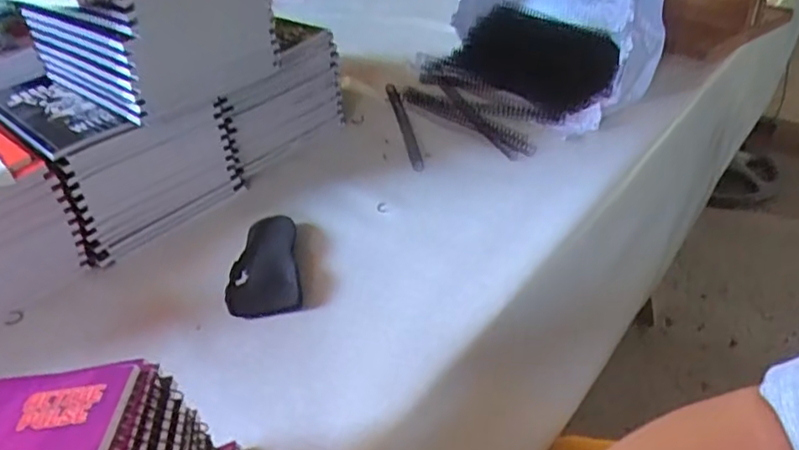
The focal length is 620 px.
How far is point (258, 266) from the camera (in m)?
0.529
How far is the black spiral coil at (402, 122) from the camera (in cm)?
73.7
